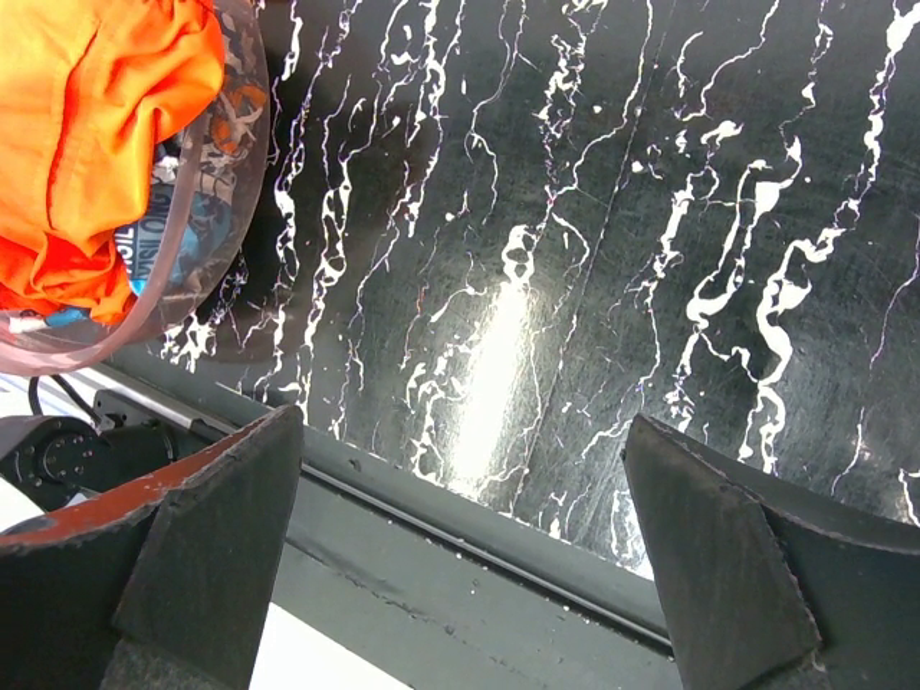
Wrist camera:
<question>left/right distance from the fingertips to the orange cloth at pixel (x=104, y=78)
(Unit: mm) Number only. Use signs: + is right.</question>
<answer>-209</answer>
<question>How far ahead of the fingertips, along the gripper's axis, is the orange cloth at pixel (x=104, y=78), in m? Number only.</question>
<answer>0.252</answer>
